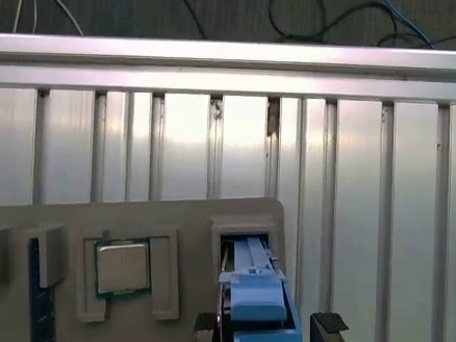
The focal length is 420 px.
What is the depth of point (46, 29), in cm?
113.6
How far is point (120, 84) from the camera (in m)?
0.28
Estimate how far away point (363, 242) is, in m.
0.29
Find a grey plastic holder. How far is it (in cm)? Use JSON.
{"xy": [13, 334], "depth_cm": 27.3}
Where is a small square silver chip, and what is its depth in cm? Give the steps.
Pixel: (122, 266)
Edges: (121, 242), (123, 293)
Apparent size = √((123 − 121)² + (293 − 242)²) = 51 px
Real size ≈ 3.3 cm
Depth = focal length × real size / apparent size = 420 × 3.3 / 51 = 27.2 cm
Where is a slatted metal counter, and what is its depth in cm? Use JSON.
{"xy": [408, 179], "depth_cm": 28.9}
